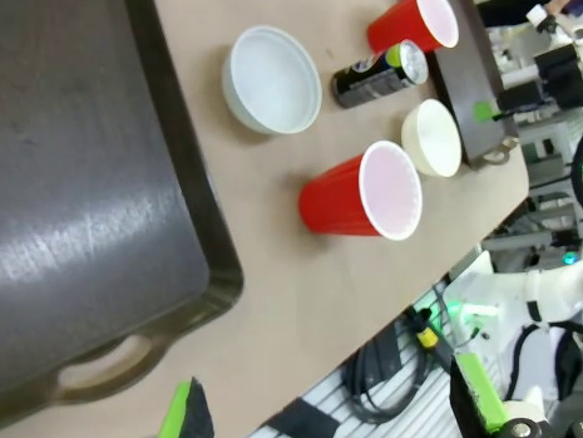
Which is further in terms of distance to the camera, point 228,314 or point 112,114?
point 228,314

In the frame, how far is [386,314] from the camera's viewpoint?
0.573 meters

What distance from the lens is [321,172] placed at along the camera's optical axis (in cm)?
52.5

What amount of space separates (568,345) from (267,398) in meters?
2.267

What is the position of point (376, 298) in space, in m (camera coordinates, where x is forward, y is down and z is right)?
(0.562, 0.100, 0.107)

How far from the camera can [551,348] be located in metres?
2.124

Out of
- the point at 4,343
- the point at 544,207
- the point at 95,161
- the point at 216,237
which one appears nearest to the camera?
the point at 4,343

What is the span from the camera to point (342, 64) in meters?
0.576

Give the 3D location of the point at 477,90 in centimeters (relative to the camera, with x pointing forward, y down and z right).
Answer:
(83.6, -25.5, 37.1)

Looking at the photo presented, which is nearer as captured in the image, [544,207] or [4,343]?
[4,343]

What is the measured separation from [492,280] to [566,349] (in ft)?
5.270

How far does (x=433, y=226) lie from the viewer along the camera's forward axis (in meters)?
0.667

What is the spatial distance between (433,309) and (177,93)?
0.708m

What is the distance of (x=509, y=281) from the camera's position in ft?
2.971

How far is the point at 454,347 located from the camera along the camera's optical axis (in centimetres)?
91.2

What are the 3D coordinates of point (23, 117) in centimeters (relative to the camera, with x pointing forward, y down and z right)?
(31.2, -7.8, -21.4)

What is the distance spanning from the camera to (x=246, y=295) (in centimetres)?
43.8

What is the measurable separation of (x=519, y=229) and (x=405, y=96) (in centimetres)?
228.4

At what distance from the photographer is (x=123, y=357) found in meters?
0.345

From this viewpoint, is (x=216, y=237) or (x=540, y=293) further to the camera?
(x=540, y=293)

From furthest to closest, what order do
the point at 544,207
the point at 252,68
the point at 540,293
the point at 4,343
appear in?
1. the point at 544,207
2. the point at 540,293
3. the point at 252,68
4. the point at 4,343

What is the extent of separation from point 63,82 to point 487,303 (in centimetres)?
90.0

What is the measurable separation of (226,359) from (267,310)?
0.220ft
